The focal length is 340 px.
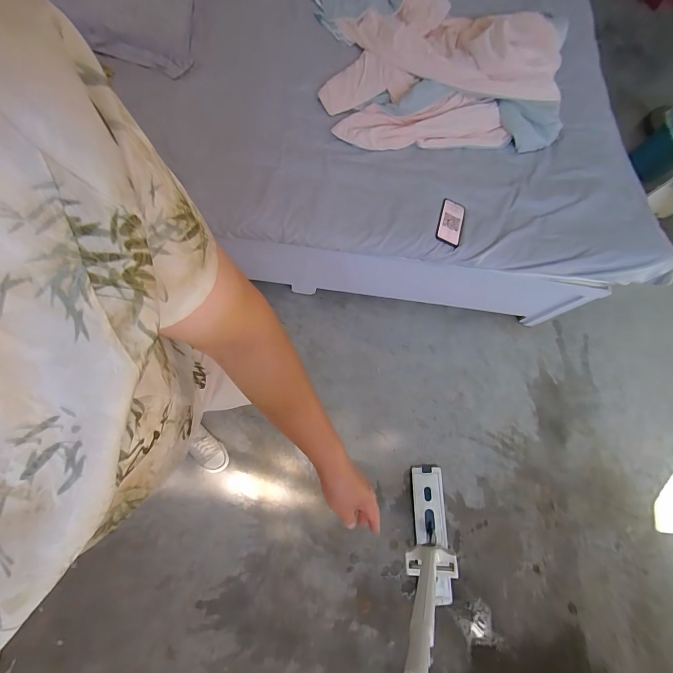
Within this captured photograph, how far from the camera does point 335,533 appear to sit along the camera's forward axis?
1.174 meters

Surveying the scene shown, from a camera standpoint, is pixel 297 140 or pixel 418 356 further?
pixel 418 356

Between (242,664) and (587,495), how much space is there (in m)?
1.419

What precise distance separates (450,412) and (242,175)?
1162 millimetres

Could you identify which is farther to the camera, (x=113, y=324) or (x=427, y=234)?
(x=427, y=234)

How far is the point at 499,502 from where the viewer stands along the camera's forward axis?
50.26 inches

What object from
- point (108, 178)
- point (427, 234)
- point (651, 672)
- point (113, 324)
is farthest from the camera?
point (651, 672)

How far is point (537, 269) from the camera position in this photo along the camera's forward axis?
3.537 feet

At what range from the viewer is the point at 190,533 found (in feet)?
3.709

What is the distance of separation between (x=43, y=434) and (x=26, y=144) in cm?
11.7

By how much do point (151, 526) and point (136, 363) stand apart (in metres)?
1.224

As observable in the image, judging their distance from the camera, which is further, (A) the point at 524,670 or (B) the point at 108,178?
(A) the point at 524,670

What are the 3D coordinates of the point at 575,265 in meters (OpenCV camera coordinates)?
(0.747, -0.222, 1.058)

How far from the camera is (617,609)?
1290 mm

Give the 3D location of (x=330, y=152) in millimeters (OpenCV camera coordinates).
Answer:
(-21, -600, 1102)

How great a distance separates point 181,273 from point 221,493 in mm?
1164

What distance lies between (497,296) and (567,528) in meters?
0.951

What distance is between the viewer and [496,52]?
114.5 centimetres

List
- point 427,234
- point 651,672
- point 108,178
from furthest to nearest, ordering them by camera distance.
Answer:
1. point 651,672
2. point 427,234
3. point 108,178

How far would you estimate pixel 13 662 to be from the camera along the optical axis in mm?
967

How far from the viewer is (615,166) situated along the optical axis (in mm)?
1158

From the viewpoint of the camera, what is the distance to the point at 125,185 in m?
0.150

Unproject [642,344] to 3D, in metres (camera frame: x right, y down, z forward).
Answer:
(1.450, 0.038, 1.606)
